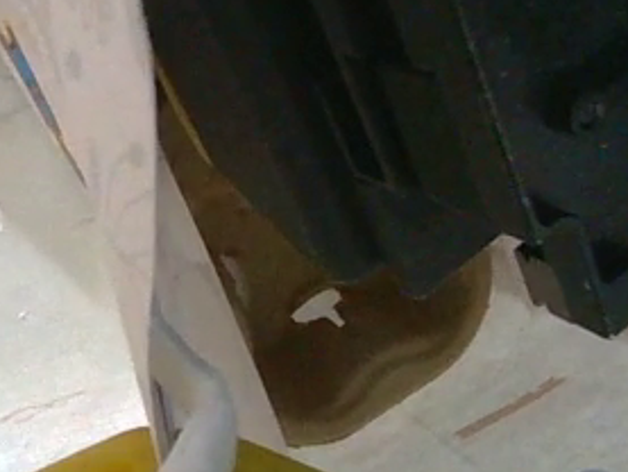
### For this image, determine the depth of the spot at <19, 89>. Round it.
30 cm.

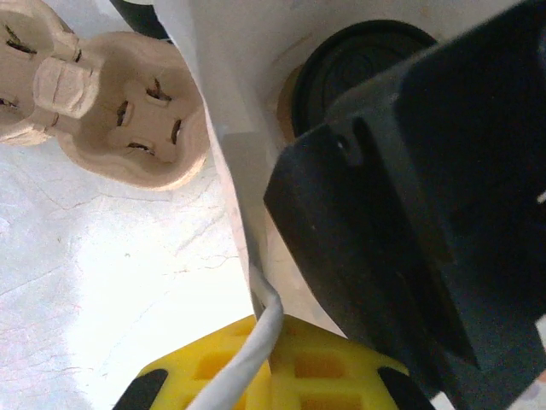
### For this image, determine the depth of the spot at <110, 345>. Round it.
31 cm.

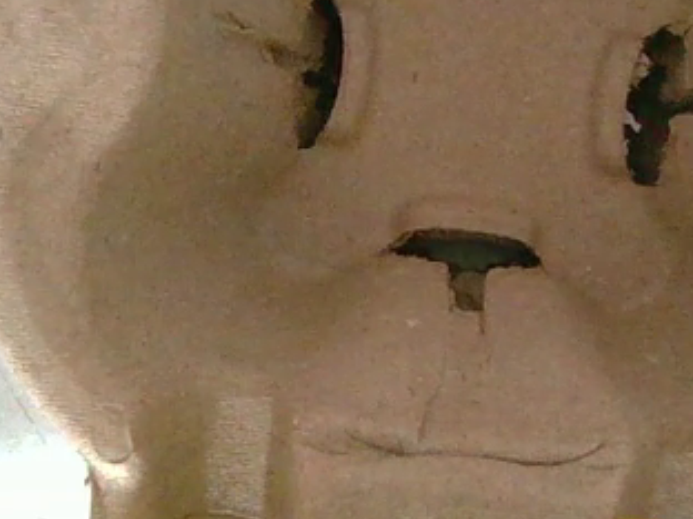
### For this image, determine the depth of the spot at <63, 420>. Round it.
9 cm.

